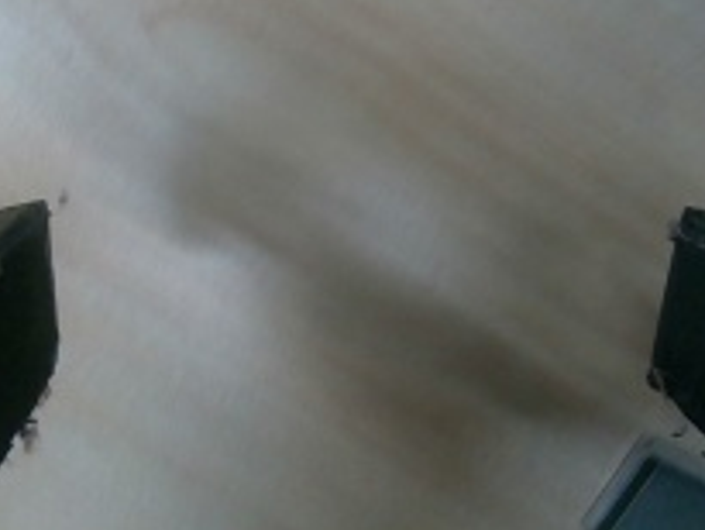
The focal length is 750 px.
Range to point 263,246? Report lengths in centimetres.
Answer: Around 12.5 cm
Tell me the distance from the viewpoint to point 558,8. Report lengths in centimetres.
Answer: Around 11.3 cm
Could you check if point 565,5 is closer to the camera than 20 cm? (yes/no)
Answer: Yes
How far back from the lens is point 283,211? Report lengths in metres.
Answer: Around 0.124 m
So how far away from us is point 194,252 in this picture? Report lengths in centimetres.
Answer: Around 12.6 cm
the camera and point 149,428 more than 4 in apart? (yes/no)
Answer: Yes
